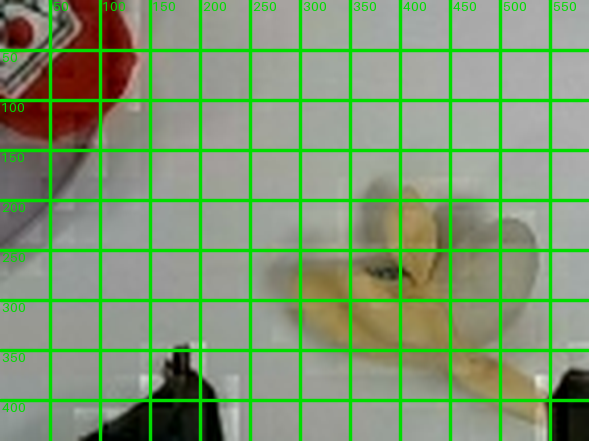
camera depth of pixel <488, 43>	58 centimeters
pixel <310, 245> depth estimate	57 centimeters
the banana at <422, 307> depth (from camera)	56 centimeters
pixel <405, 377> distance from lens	57 centimeters
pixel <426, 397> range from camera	57 centimeters
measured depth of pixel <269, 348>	56 centimeters
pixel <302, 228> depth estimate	57 centimeters
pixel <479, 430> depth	58 centimeters
